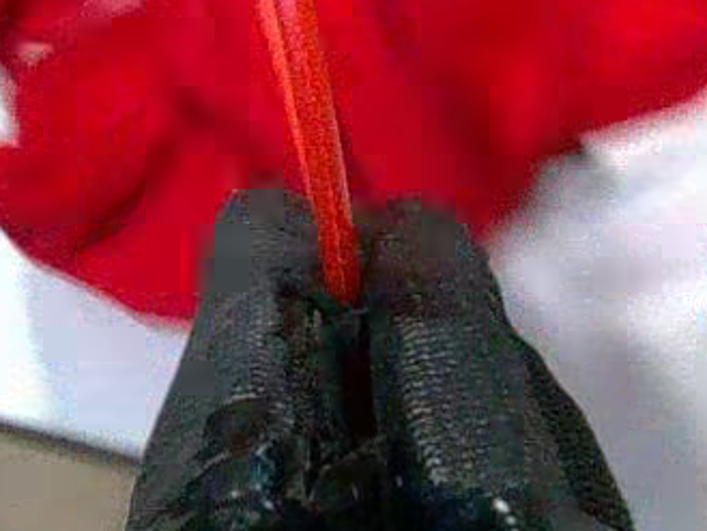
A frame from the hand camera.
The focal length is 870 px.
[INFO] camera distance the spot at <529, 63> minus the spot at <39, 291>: -7.2 centimeters
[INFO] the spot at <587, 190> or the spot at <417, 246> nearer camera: the spot at <417, 246>
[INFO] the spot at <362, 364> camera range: 7.2 centimeters
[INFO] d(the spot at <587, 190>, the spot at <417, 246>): 12.3 centimeters
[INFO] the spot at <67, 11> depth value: 22.9 centimeters
